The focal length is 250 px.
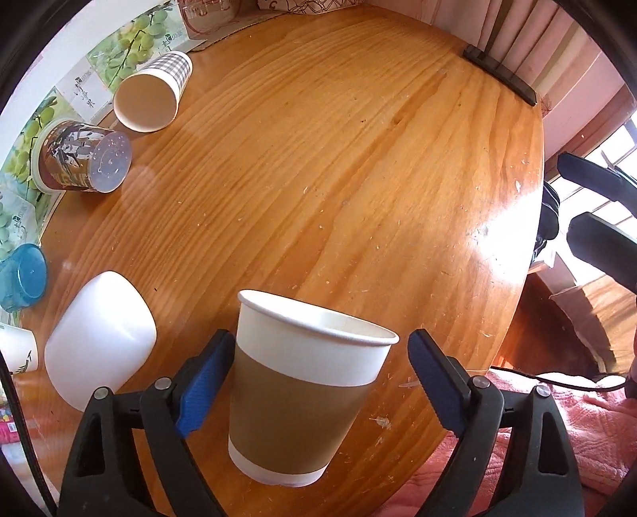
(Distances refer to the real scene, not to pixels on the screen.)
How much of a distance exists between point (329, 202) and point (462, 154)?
0.14 m

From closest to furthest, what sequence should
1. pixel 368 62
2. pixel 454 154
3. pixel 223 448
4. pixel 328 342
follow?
pixel 328 342 → pixel 223 448 → pixel 454 154 → pixel 368 62

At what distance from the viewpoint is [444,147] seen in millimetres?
176

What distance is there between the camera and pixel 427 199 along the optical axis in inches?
6.39

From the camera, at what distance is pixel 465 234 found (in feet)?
0.52

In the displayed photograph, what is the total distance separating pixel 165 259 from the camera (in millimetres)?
148

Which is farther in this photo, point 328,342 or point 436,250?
point 436,250

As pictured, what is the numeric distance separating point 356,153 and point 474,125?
0.15m

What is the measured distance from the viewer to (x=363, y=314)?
0.14 metres

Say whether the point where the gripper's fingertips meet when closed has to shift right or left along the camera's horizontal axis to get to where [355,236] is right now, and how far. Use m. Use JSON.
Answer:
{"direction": "right", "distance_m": 0.023}

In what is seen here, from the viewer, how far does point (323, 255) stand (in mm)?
151

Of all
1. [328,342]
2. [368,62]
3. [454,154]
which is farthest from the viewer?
[368,62]

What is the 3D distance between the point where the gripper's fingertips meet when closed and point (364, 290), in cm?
3.7

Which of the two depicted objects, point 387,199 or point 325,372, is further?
point 387,199

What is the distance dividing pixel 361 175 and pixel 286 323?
0.428 feet

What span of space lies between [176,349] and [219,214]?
0.315ft

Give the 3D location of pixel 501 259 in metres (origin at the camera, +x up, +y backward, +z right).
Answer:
(0.005, -0.154, 0.144)

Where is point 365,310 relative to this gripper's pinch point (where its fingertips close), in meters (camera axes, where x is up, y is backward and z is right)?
(0.008, -0.014, 0.028)

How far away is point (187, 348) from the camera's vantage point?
13.5 cm

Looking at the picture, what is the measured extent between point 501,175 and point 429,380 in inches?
8.04

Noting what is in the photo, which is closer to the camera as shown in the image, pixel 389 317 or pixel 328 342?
pixel 328 342

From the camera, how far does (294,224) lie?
15.5 centimetres

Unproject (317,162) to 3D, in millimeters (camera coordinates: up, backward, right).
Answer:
(75, -167, -2)

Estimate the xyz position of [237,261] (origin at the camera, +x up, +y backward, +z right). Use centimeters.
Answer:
(0.3, -14.9, -5.2)

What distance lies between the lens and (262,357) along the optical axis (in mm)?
77

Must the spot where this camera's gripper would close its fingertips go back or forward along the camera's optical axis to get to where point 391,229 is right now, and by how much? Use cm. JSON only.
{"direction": "forward", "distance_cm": 2.6}

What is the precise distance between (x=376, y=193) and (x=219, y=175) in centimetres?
11.6
